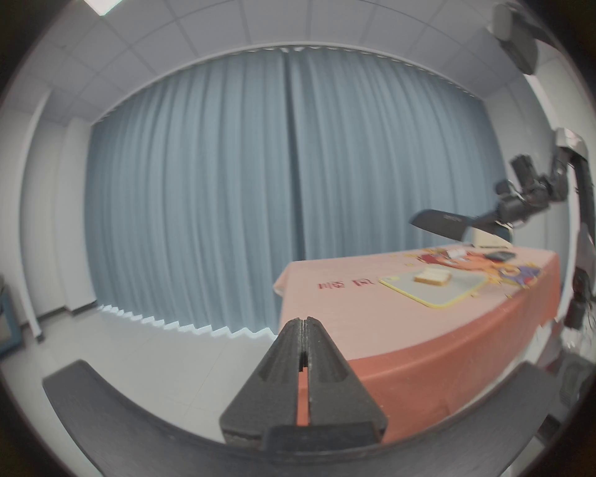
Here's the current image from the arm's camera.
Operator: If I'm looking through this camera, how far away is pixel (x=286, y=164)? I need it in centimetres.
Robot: 111.6
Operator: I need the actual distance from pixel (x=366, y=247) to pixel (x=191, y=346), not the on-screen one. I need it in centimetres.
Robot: 163.0
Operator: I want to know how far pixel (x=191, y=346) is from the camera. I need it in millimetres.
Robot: 1021
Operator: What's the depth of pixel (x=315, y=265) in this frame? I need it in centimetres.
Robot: 61.1
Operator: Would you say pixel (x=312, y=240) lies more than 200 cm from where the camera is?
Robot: no
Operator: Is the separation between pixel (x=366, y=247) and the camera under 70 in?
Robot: yes
